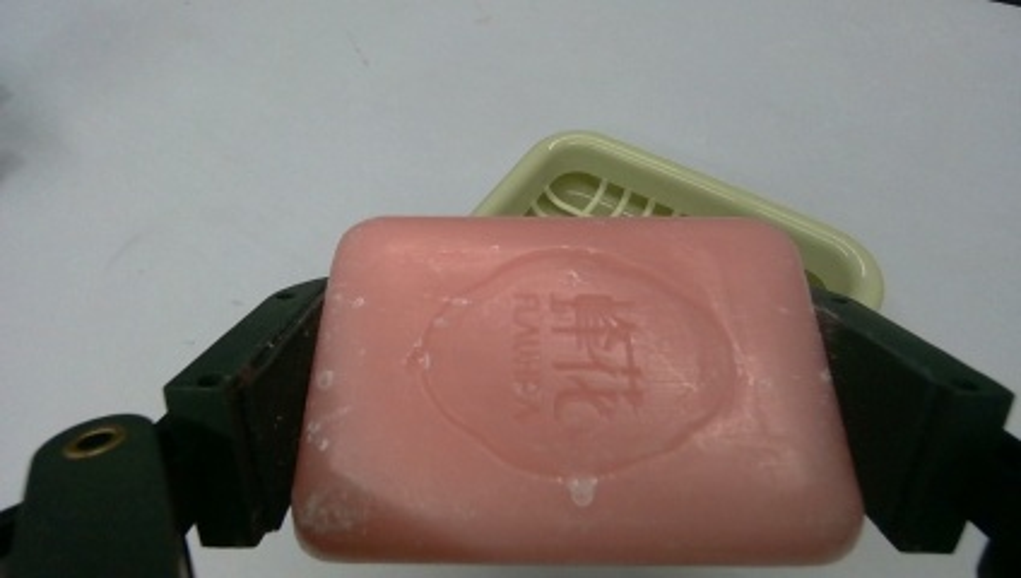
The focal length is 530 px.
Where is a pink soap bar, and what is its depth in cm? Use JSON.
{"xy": [571, 413], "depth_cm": 6.8}
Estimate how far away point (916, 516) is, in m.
0.07
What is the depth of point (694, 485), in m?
0.06
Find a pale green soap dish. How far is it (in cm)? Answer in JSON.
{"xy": [583, 174], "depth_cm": 19.9}
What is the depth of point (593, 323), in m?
0.07
